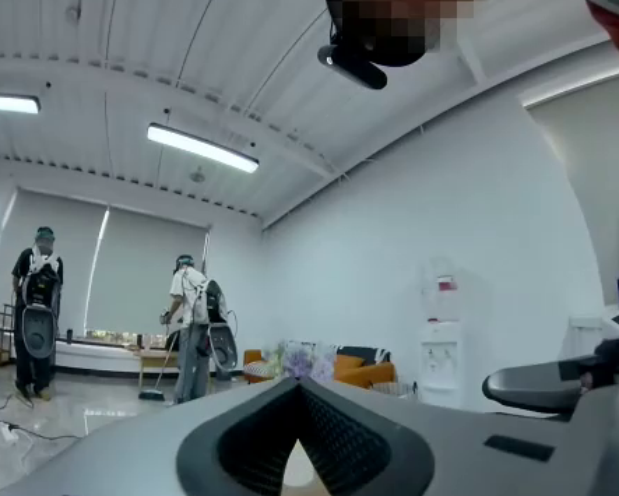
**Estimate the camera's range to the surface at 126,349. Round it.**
It's 7 feet away.

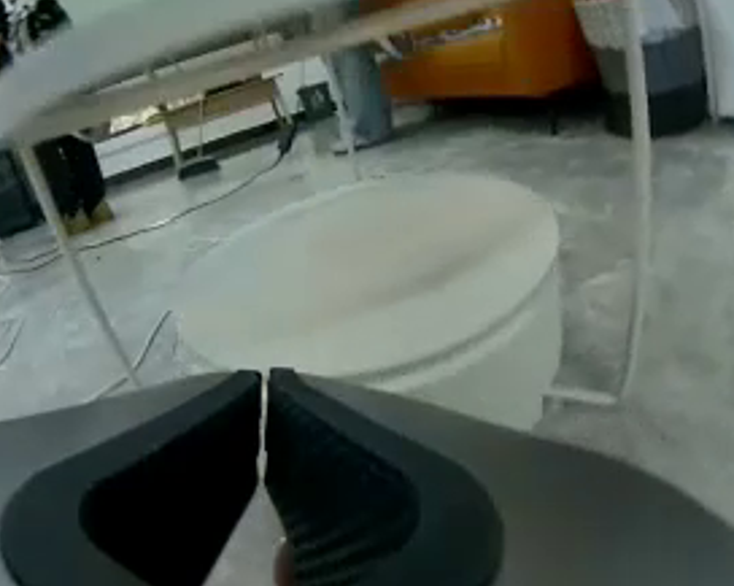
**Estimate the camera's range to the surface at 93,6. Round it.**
It's 7 feet away.

